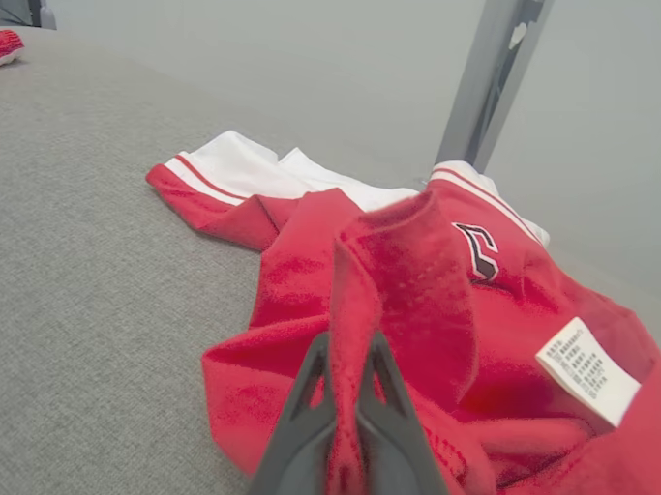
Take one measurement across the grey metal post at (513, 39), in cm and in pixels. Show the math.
True span: about 6.8 cm
Edge pixels: (477, 27), (534, 46)
Span in the image = sqrt((534 - 477)^2 + (46 - 27)^2) = 60 px
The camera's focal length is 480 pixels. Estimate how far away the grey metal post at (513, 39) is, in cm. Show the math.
Distance = focal length * true span / span in the image = 480 * 6.8 / 60 = 54.4 cm
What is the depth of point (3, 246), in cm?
22.8
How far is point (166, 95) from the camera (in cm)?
42.3
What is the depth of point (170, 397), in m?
0.183
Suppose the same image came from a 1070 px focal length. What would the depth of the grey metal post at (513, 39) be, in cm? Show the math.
Distance = focal length * true span / span in the image = 1070 * 6.8 / 60 = 121.3 cm
